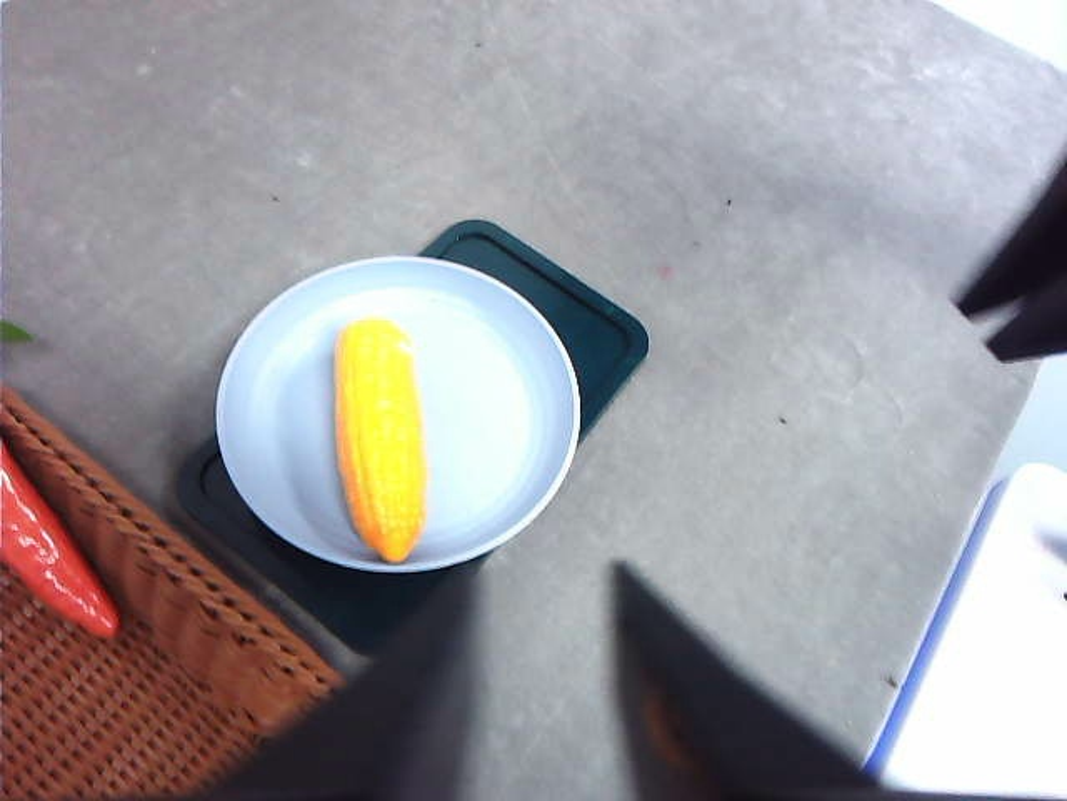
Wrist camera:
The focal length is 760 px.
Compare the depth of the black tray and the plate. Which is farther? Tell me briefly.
It would be the plate.

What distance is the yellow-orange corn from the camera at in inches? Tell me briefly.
It's about 16.4 inches away.

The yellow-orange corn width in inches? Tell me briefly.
I'd put it at 1.8 inches.

